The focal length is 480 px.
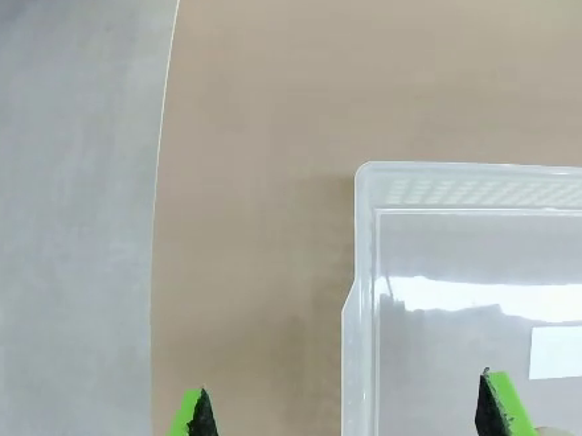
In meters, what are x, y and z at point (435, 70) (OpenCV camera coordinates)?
(0.095, -0.099, 0.299)

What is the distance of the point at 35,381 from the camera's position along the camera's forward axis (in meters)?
1.185

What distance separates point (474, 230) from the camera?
0.943 ft

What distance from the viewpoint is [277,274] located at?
0.297 metres

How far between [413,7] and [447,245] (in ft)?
0.545

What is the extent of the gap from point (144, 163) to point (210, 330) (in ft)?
3.229

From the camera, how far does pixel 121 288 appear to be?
3.872 feet

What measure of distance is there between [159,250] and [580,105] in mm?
305

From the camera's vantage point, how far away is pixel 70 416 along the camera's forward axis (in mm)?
1167

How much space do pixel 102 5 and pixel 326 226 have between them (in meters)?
1.301

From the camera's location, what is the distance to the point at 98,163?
1216mm

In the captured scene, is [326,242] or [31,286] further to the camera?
[31,286]

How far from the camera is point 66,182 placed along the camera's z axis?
4.009ft

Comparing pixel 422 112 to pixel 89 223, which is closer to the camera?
pixel 422 112

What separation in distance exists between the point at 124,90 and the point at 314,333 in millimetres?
1128

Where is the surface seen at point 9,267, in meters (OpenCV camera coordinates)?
(-0.815, 0.130, 1.221)

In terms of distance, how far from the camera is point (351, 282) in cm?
29.2

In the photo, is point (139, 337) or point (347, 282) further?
point (139, 337)

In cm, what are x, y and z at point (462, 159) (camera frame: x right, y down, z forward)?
(10.9, -3.9, 29.2)

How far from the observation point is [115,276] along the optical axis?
118.4 centimetres

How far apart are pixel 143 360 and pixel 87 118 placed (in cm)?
66.7
